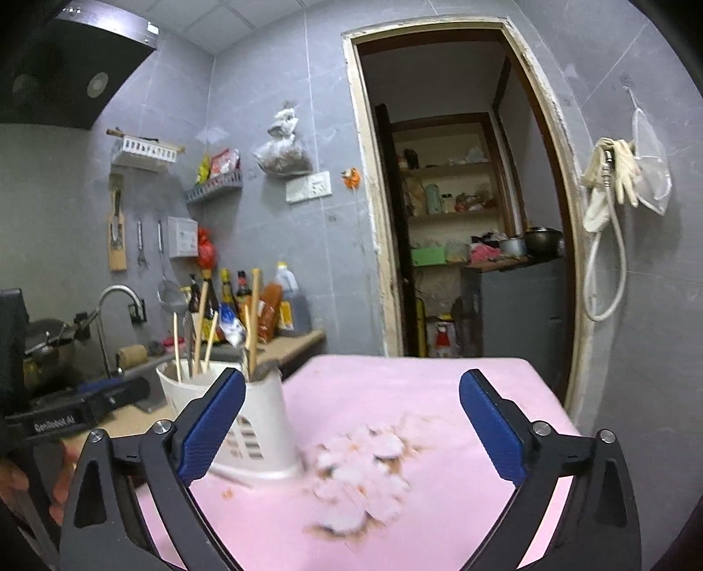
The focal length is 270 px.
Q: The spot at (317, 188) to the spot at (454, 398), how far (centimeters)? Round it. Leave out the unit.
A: 78
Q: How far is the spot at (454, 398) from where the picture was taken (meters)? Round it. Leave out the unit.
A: 0.37
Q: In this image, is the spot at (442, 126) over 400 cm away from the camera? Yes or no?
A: No.
